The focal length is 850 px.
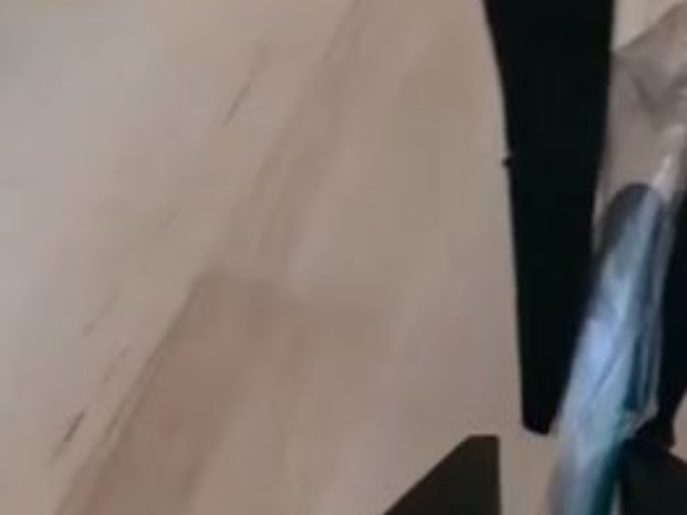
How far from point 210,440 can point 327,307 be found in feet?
0.133

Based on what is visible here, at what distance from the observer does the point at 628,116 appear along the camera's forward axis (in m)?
0.103

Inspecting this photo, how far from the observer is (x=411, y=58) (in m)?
0.238

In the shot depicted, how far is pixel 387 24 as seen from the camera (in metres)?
0.244

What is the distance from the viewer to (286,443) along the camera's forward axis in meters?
0.189

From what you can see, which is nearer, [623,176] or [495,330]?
[623,176]

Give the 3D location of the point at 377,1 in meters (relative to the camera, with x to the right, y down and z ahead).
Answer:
(0.011, -0.072, 0.248)

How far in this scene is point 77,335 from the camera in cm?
20.4

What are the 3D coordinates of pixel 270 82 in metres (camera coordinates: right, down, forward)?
(-0.018, -0.046, 0.236)

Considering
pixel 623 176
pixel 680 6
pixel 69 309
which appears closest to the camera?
pixel 623 176

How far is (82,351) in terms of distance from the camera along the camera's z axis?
20.2 cm

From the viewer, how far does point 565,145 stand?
97 millimetres

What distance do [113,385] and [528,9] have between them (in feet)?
0.450

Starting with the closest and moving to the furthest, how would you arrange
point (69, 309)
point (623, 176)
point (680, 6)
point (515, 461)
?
point (623, 176)
point (515, 461)
point (69, 309)
point (680, 6)

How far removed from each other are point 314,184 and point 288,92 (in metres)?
0.029

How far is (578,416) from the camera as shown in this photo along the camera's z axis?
96 millimetres

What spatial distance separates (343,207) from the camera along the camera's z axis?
217mm

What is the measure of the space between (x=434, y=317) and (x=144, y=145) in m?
0.086

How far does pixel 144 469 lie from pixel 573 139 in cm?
12.9

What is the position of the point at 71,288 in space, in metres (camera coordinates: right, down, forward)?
(-0.062, 0.008, 0.209)

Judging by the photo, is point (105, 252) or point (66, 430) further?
point (105, 252)

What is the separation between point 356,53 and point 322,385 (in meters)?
0.096

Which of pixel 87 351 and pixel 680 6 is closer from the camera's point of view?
pixel 87 351
